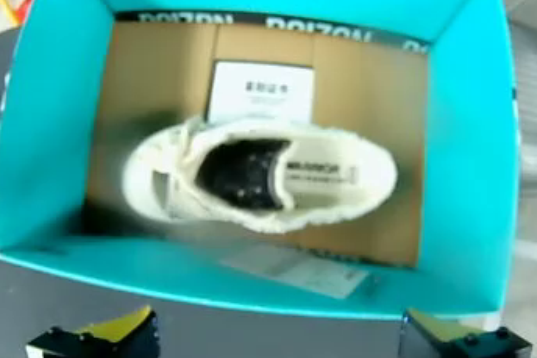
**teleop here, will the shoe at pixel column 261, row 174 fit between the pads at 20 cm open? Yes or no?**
yes

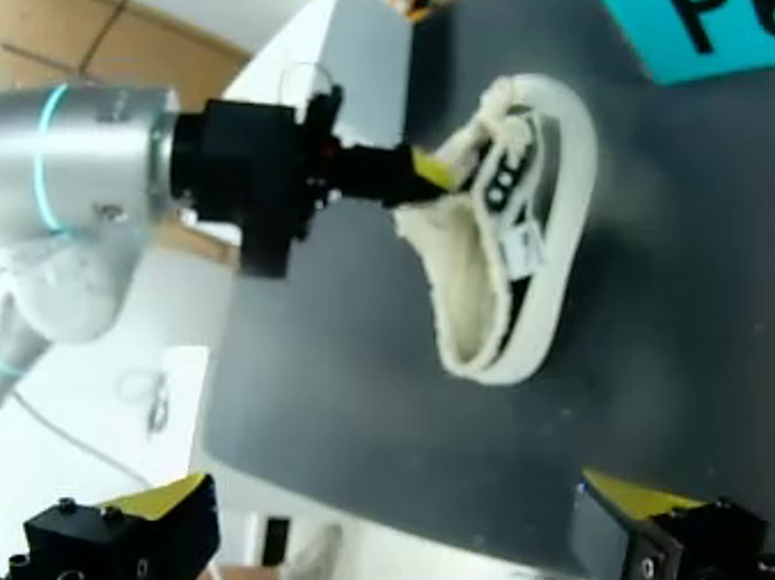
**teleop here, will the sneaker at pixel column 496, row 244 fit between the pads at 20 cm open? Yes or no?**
yes

